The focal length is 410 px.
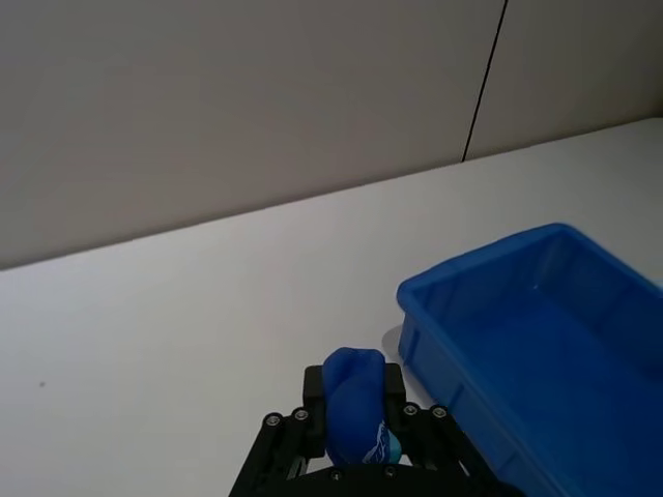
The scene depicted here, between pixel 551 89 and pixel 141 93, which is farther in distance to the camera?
pixel 551 89

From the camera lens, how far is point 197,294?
349 mm

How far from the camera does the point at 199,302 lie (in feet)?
1.124

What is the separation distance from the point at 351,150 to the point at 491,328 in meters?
0.245

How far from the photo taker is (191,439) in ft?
0.854

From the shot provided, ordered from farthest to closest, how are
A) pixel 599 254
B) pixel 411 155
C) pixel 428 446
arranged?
pixel 411 155 → pixel 599 254 → pixel 428 446

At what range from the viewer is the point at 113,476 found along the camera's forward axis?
0.785 feet

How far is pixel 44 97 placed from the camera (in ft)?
1.000

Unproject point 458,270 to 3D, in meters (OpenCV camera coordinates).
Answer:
(0.089, 0.020, 0.291)

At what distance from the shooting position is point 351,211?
0.451m

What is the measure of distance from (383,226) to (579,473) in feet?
0.870

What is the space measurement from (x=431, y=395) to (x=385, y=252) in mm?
155

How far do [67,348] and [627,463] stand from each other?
39.6 centimetres

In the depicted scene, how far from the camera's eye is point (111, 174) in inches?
14.17

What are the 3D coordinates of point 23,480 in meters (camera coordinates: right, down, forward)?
(-0.179, 0.138, 0.234)

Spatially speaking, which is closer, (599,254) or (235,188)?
(599,254)

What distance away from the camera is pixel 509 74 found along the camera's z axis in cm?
49.8

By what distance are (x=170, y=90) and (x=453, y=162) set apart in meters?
0.366

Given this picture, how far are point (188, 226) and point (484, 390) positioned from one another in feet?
1.067

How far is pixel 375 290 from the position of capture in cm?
37.2

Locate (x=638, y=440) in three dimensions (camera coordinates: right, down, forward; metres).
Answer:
(0.208, 0.135, 0.275)

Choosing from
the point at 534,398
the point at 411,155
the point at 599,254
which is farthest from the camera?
the point at 411,155

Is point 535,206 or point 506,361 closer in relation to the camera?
point 506,361
